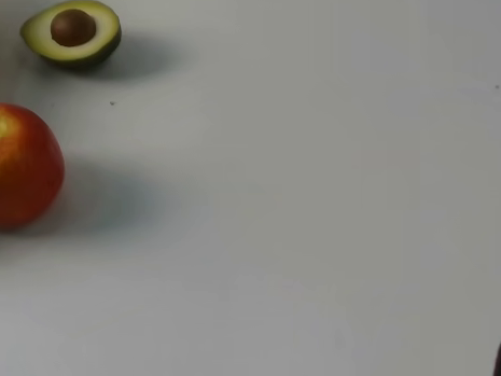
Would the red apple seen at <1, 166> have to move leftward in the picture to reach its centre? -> No
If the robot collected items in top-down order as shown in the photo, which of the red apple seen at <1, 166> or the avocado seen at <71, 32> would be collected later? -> The red apple
